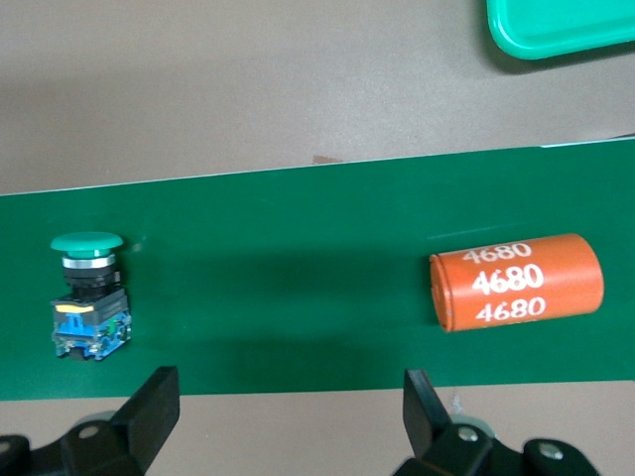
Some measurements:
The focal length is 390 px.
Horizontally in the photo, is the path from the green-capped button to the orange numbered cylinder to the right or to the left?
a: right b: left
a
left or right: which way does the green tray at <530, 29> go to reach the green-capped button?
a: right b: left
b
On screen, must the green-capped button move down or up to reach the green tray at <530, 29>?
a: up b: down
a
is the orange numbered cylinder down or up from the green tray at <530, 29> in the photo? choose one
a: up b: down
b
